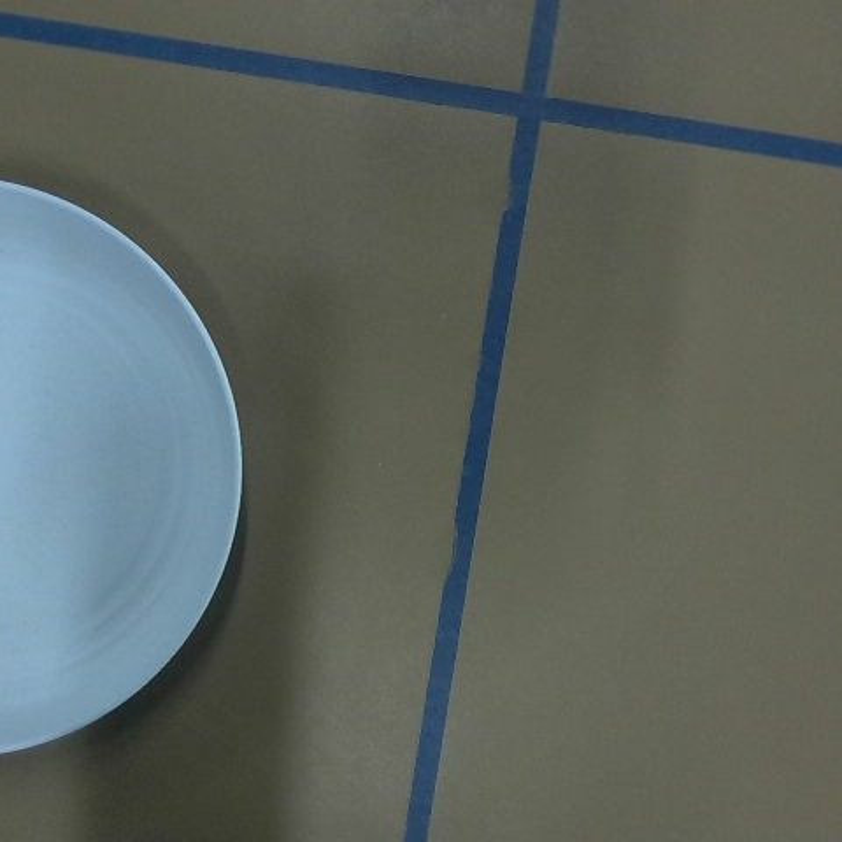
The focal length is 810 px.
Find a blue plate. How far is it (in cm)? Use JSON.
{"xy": [11, 463], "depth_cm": 34.2}
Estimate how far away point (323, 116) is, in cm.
34.5
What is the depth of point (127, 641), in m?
0.337
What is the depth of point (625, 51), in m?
0.347
